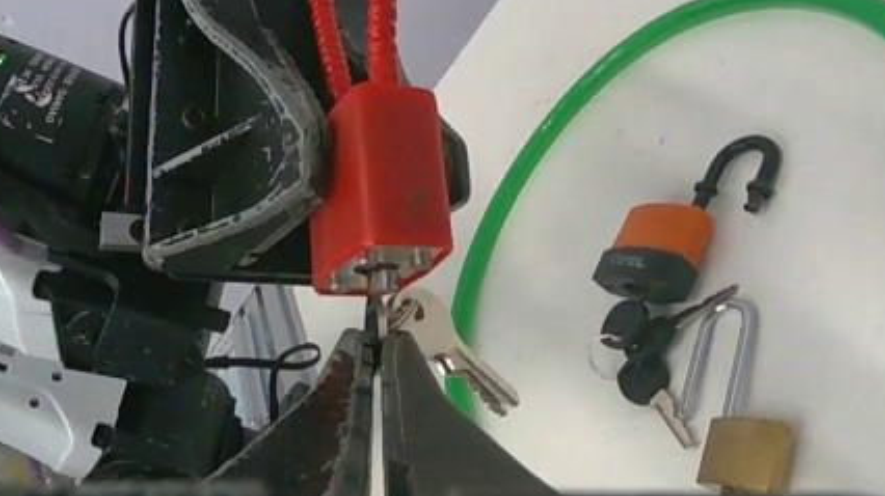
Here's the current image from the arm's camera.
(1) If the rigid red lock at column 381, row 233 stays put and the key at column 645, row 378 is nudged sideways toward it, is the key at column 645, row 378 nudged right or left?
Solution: left
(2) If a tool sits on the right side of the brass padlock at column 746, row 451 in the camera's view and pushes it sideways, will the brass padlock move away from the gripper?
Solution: no
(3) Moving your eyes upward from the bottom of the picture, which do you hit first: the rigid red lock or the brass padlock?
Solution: the brass padlock
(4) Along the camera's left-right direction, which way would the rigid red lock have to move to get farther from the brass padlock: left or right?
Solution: left
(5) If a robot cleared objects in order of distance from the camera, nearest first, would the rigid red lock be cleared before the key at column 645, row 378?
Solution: yes
